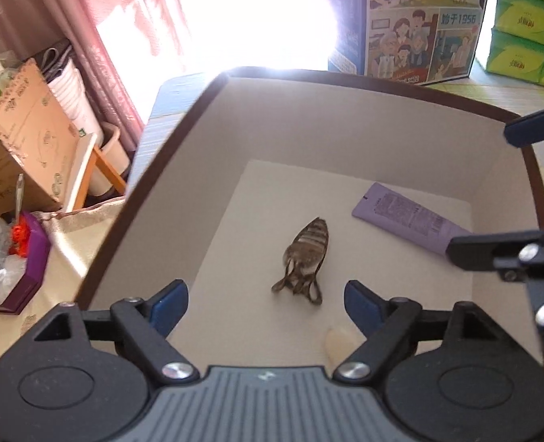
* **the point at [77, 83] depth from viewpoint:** 38.4 inches
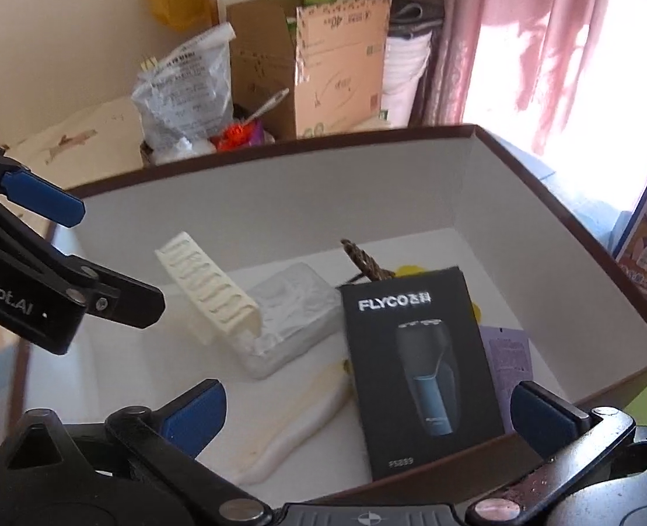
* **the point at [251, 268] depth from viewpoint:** 15.1 inches
